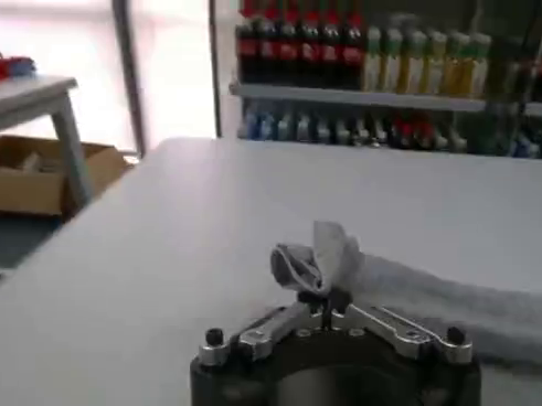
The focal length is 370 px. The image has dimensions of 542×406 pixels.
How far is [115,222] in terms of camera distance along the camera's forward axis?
0.36 meters

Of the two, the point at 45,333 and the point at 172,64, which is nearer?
the point at 45,333

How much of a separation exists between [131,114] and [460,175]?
1.95 meters

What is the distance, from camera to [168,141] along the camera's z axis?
1.835 ft

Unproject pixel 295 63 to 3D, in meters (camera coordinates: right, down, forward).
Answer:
(0.085, -0.476, 1.243)

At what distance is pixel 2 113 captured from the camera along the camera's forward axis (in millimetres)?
800

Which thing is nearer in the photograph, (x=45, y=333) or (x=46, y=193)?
(x=45, y=333)

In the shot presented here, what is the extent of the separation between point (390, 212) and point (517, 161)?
29.3 centimetres

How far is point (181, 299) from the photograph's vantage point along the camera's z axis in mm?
265

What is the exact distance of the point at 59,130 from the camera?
1025mm

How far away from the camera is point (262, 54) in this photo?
1.24m

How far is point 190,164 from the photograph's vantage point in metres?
0.48

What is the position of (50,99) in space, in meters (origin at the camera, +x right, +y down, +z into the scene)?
(-0.539, -0.253, 0.940)

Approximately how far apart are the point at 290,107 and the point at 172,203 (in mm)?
1186

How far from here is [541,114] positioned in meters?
1.17

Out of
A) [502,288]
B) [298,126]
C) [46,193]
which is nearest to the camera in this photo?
[502,288]

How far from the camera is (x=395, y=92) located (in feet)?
4.07

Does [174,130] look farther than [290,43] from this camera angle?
Yes

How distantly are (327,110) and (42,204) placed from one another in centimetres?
138.8

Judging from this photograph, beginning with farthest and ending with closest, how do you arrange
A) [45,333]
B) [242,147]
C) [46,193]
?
[46,193], [242,147], [45,333]

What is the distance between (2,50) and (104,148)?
2.342 ft

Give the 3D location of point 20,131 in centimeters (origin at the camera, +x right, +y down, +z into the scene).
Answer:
(-146.2, -41.7, 225.9)

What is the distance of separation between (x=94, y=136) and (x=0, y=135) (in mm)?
478
